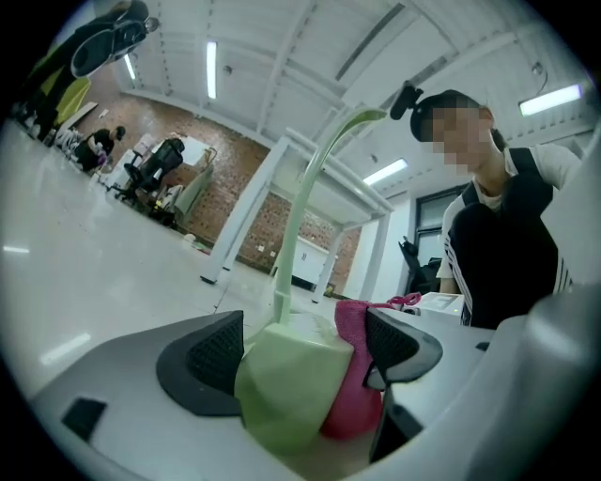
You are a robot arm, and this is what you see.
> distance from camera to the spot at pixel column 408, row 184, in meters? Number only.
2.693
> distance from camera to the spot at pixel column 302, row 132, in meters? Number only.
2.657
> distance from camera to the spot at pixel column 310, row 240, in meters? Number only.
3.048
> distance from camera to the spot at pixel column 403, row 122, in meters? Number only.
1.667
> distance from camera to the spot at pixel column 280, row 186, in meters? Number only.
1.069
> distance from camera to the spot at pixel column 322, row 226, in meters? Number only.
3.213
